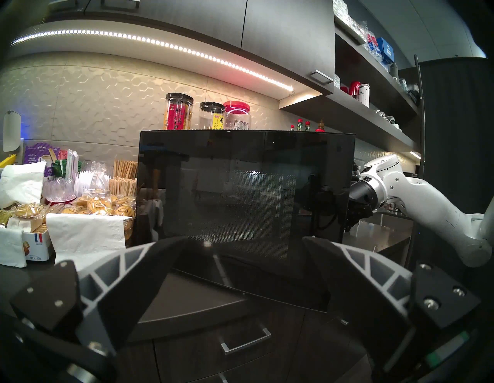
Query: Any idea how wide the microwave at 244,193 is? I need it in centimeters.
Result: I'd say 29.7 cm.
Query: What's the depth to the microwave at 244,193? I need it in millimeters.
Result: 342 mm.
